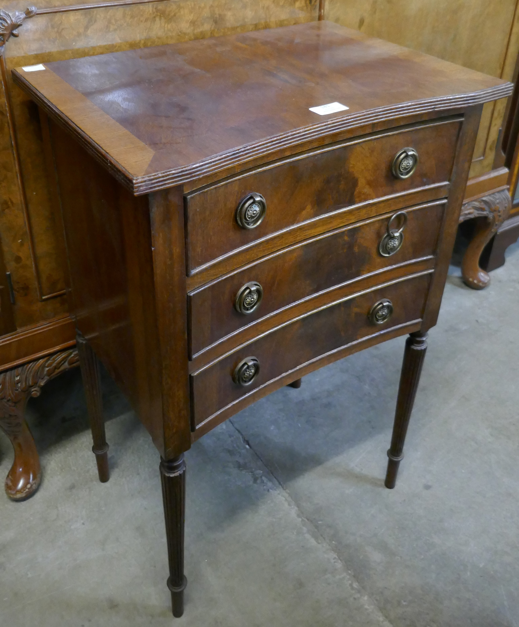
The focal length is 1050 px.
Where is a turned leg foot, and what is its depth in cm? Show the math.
Location: (174, 527)
Endpoints: (173, 459), (178, 617)
Size in the image = √((178 − 173)² + (617 − 459)²) = 158 px
Physical size ≈ 22.8 cm
Distance from the camera = focal length × physical size ÷ size in the image = 1050 × 22.8 ÷ 158 = 151.5 cm
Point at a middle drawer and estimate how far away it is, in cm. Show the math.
Location: (306, 273)
Endpoints: (190, 323), (444, 210)
Size in the image = √((444 − 190)² + (323 − 210)²) = 278 px
Physical size ≈ 37.8 cm
Distance from the camera = focal length × physical size ÷ size in the image = 1050 × 37.8 ÷ 278 = 142.8 cm
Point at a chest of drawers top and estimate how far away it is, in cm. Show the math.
Location: (242, 101)
Endpoints: (47, 112), (509, 86)
Size in the image = √((509 − 47)² + (112 − 86)²) = 463 px
Physical size ≈ 60.9 cm
Distance from the camera = focal length × physical size ÷ size in the image = 1050 × 60.9 ÷ 463 = 138.1 cm
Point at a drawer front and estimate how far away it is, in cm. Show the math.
Location: (313, 188)
Endpoints: (187, 233), (457, 135)
Size in the image = √((457 − 187)² + (233 − 135)²) = 287 px
Physical size ≈ 37.3 cm
Distance from the camera = focal length × physical size ÷ size in the image = 1050 × 37.3 ÷ 287 = 136.5 cm
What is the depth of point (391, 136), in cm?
139.4
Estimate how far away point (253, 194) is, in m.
1.307
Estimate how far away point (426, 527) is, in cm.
180.0
